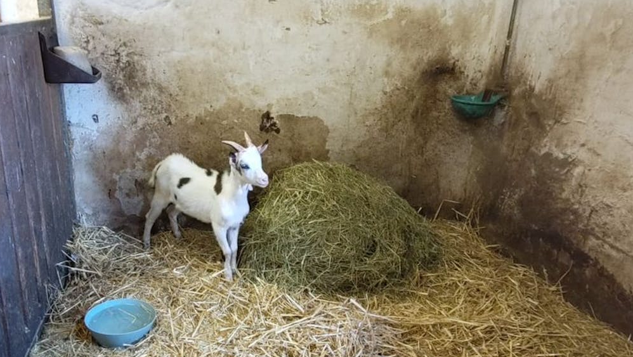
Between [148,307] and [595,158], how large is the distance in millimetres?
2548

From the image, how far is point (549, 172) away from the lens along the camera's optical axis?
3.12 metres

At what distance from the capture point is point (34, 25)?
7.93 ft

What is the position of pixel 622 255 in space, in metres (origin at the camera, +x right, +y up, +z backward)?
(1.59, -0.40, -2.71)

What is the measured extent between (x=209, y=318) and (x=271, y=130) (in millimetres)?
1386

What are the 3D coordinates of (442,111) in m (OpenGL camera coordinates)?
(0.90, 0.48, -3.67)

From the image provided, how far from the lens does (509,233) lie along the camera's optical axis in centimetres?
348

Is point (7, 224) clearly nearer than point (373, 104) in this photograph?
Yes

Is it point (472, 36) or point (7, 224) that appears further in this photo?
point (472, 36)

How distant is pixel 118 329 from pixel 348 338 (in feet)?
3.77

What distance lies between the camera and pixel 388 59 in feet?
11.3

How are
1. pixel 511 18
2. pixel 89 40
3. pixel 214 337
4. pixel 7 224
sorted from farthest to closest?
pixel 511 18 → pixel 89 40 → pixel 214 337 → pixel 7 224

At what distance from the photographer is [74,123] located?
9.93 feet

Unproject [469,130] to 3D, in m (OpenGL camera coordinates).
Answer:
(1.10, 0.34, -3.71)

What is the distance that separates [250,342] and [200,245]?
1.06 m

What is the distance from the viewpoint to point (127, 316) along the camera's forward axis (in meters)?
2.52

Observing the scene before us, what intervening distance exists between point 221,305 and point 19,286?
100 centimetres

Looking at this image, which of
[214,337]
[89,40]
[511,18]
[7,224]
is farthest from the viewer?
[511,18]

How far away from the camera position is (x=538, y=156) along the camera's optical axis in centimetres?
320

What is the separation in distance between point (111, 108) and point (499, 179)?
2.65 metres

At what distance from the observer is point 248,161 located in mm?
2603

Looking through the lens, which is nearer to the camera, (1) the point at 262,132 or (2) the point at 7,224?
(2) the point at 7,224

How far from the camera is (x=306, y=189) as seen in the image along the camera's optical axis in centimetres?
307
